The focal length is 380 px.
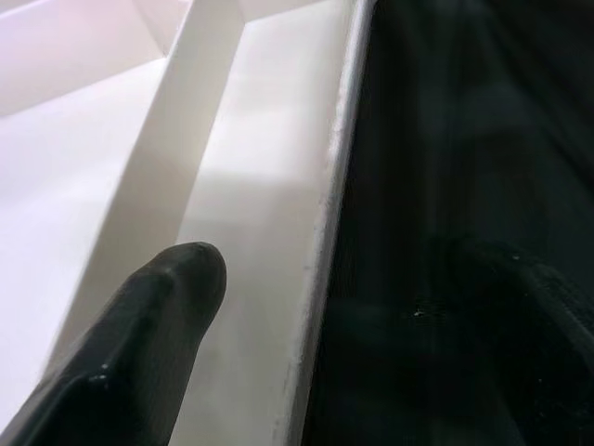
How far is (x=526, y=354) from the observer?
0.229 feet

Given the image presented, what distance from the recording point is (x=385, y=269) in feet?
0.38

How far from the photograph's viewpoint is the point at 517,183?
124 mm

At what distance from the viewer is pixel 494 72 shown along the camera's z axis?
0.15 metres

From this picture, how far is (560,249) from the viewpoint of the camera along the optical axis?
4.34 inches

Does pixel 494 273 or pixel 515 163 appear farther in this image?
pixel 515 163

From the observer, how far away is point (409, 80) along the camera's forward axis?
16.1 centimetres

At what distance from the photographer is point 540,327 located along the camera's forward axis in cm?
6.6

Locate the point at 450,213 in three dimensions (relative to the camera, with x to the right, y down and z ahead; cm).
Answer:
(5.0, -0.3, 12.2)

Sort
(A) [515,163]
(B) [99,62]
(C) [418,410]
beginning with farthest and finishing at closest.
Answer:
1. (B) [99,62]
2. (A) [515,163]
3. (C) [418,410]

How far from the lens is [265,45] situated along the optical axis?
0.19 meters

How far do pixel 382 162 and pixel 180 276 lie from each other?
0.09m

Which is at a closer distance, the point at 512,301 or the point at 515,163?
the point at 512,301

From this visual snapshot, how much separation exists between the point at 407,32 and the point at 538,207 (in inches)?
4.10

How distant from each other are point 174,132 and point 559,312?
0.447 feet

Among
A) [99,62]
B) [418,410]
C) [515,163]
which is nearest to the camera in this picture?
[418,410]

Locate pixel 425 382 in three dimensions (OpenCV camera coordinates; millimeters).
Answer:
(32, 41, 96)

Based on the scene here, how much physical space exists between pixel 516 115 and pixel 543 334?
0.10 meters

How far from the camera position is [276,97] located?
0.17 m

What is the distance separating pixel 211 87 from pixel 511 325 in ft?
0.50

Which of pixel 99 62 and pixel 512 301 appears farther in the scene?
pixel 99 62

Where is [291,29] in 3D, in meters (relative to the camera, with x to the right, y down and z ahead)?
(-0.003, -0.098, 0.192)

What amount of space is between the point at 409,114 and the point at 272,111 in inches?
2.36
